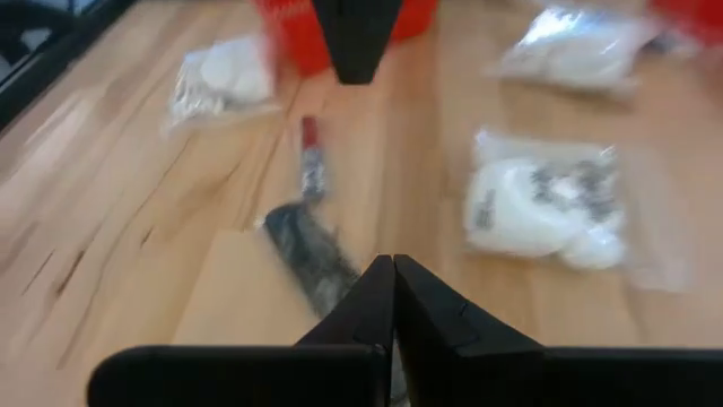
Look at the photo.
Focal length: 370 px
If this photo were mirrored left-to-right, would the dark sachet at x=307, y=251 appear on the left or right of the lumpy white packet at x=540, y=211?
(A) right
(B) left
(A) right
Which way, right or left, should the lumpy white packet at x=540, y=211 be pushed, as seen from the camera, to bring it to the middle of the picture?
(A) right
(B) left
(B) left
